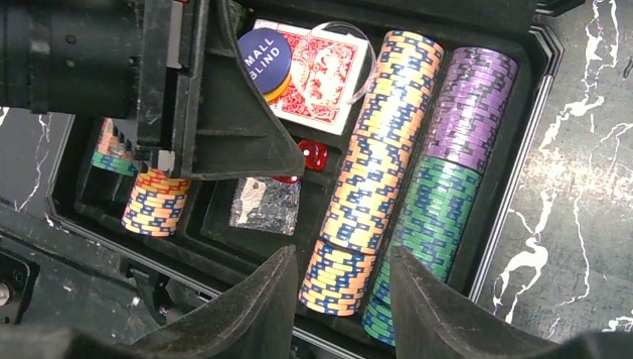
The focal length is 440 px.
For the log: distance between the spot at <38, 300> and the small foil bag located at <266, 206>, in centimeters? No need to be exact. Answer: ~25 centimeters.
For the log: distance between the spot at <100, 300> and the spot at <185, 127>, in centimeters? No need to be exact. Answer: ~25 centimeters.
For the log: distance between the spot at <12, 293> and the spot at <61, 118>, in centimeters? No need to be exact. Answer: ~17 centimeters.
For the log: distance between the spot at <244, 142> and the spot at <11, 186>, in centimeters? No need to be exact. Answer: ~31 centimeters.
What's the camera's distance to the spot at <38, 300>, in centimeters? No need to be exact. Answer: ~41 centimeters.
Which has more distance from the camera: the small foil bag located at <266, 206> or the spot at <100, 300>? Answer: The spot at <100, 300>.
